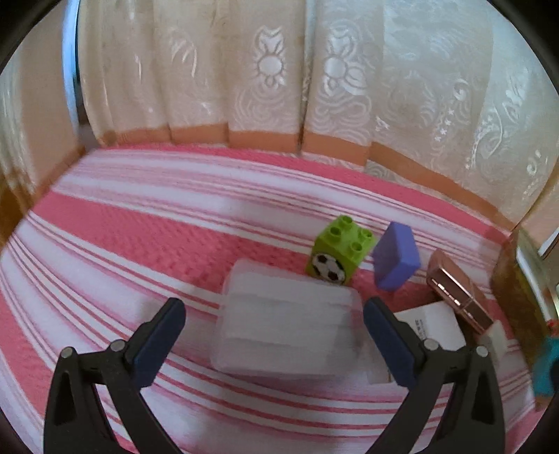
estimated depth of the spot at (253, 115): 22.9 centimeters
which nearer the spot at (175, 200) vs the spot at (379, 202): the spot at (175, 200)
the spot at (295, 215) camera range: 19.5 centimeters
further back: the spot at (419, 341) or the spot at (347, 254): the spot at (347, 254)
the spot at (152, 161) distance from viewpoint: 24.4 centimeters
